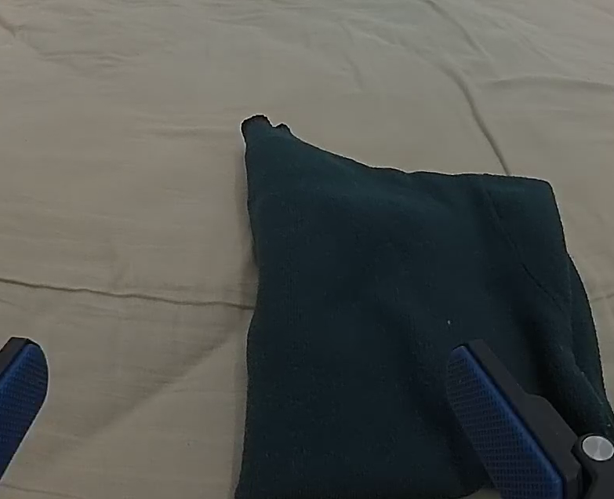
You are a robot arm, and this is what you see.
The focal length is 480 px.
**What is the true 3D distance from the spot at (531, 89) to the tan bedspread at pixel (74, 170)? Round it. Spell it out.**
Sixty centimetres

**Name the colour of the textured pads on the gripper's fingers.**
Blue

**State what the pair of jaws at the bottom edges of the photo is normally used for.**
Gripping and picking up objects

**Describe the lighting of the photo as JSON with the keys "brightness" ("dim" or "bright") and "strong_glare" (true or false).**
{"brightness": "dim", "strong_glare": false}

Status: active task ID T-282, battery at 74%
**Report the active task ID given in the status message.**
T-282

